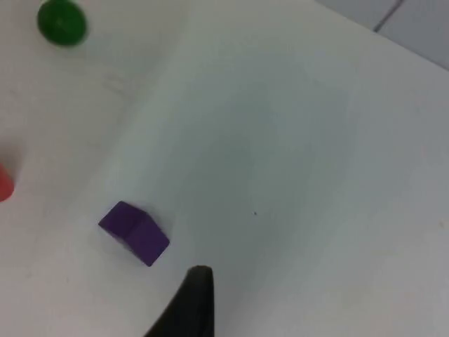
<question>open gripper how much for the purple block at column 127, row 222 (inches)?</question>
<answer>For the purple block at column 127, row 222, the width is 1.2 in.</answer>
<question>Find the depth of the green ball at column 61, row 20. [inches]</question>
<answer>Measured from the camera, the green ball at column 61, row 20 is 15.7 in away.</answer>
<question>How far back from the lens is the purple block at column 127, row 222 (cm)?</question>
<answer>In this image, the depth of the purple block at column 127, row 222 is roughly 35.8 cm.</answer>
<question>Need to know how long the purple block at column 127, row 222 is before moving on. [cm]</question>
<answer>Measured end to end, the purple block at column 127, row 222 is approximately 5.7 cm.</answer>
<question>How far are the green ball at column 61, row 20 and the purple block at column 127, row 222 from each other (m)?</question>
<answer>The distance from the green ball at column 61, row 20 to the purple block at column 127, row 222 is 0.199 m.</answer>
